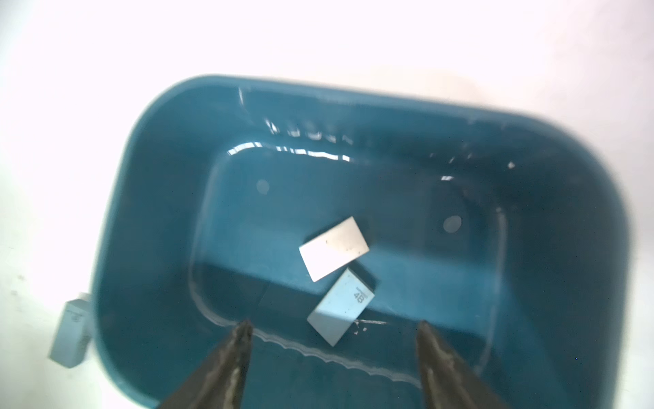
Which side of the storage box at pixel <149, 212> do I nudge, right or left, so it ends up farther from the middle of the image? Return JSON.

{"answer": "right"}

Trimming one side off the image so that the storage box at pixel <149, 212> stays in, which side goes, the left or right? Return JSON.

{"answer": "right"}

